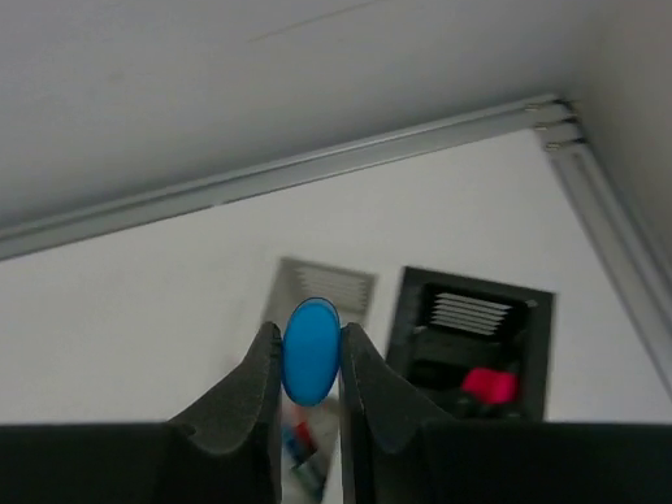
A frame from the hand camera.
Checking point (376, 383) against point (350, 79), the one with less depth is point (376, 383).
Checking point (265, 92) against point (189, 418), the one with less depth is point (189, 418).
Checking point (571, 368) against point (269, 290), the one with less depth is point (269, 290).
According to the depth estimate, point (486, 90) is 598 mm from the camera.
